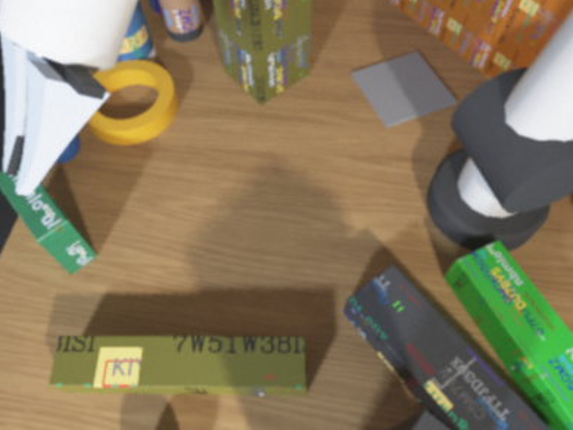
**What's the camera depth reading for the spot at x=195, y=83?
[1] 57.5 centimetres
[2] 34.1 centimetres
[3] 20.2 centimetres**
[1]

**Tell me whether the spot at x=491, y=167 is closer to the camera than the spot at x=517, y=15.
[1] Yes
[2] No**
[1]

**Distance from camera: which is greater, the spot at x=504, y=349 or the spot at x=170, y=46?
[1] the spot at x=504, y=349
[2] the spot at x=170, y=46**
[2]

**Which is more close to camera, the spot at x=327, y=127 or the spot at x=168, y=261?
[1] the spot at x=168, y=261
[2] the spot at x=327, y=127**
[1]

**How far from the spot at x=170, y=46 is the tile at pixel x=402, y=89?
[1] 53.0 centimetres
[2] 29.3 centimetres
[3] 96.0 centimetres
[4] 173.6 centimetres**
[2]

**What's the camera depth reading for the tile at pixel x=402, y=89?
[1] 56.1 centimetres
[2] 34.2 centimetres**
[1]

